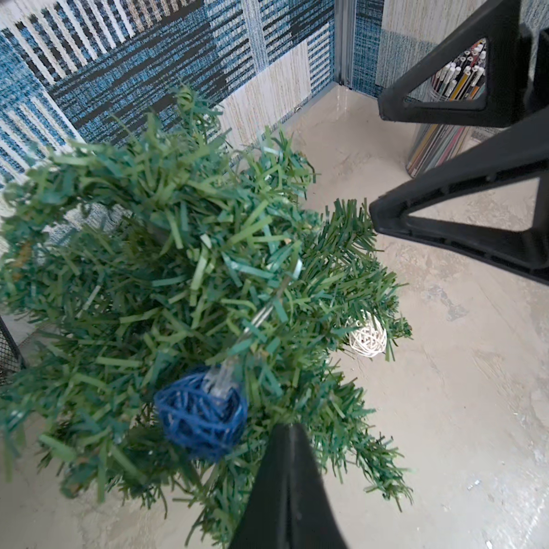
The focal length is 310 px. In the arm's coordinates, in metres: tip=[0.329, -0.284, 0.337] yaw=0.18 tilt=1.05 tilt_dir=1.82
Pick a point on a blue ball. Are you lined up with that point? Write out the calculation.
Blue ball: at (203, 420)
Where the gripper would land if lowered vertically: (326, 469)
Offset right in the picture ≈ -0.030 m
Offset up in the picture ≈ 0.007 m
Picture right, in the arm's axes = (cos(yaw), sin(yaw)) = (cos(0.18), sin(0.18)) = (0.984, 0.179)
Picture up, in the arm's axes = (-sin(yaw), cos(yaw)) = (-0.179, 0.984)
Move = offset right * picture right + offset up * picture up = -0.030 * (0.984, 0.179) + 0.007 * (-0.179, 0.984) = (-0.031, 0.002) m
Target = tip + move = (0.329, -0.284) + (-0.031, 0.002) = (0.298, -0.282) m
Distance to move = sqrt((-0.031)^2 + 0.002^2) = 0.031 m
Lined up (within 0.02 m)? 0.031 >= 0.02, so no
